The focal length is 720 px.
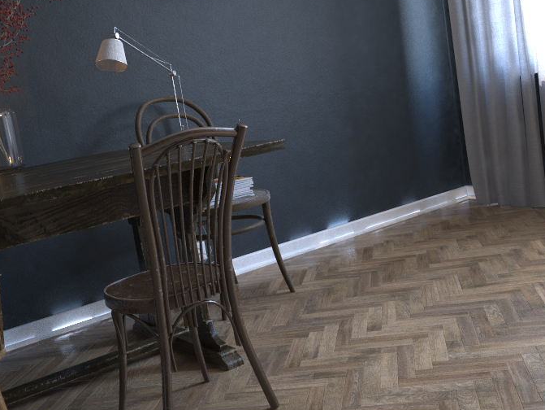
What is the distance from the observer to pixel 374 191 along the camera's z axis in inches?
164

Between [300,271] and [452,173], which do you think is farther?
[452,173]

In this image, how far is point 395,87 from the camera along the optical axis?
13.9 ft

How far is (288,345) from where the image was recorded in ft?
8.25

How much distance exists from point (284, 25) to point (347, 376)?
2136 mm

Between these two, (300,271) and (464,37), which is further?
(464,37)

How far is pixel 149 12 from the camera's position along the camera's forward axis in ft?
10.8

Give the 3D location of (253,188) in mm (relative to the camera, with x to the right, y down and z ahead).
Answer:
(-95, -85, 3668)

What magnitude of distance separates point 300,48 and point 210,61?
1.84ft

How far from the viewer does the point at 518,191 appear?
4.07 m

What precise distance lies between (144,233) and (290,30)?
88.6 inches

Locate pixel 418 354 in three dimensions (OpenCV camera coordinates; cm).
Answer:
(46, 47, 226)

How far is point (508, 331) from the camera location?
91.4 inches

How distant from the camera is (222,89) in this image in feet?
11.6

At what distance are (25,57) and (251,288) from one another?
54.8 inches

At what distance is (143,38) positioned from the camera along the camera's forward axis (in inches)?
129

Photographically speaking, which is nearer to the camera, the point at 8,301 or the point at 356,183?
the point at 8,301

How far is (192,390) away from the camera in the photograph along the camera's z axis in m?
2.26

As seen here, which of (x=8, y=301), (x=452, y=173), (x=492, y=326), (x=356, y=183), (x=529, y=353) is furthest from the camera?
(x=452, y=173)

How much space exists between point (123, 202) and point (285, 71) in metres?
1.78

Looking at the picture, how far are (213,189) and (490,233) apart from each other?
73.4 inches

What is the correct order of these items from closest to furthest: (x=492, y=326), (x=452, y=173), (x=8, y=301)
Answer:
(x=492, y=326), (x=8, y=301), (x=452, y=173)

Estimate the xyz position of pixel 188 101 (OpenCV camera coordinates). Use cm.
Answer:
(-39, -48, 331)
